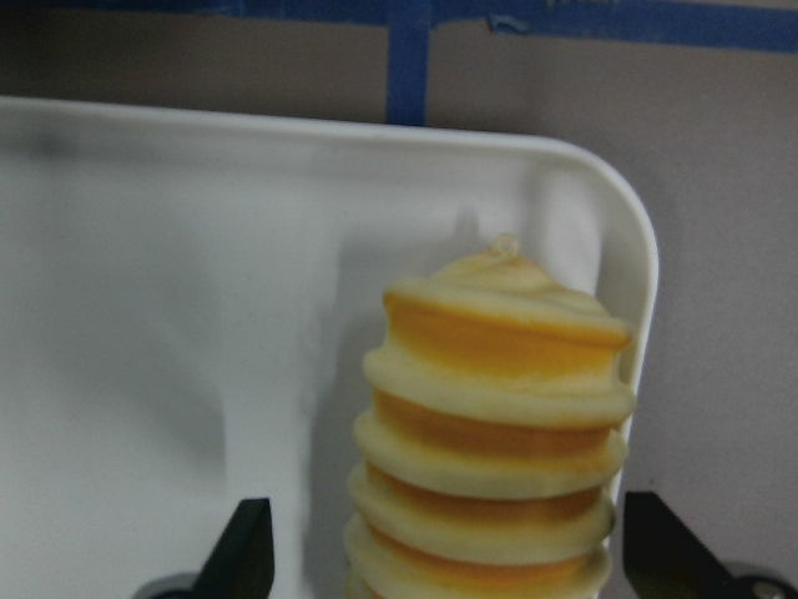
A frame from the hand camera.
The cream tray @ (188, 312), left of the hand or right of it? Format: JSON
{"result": "left"}
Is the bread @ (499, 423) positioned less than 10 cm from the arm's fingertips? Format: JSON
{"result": true}
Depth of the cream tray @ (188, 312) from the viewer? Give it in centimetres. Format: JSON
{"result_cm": 15.6}
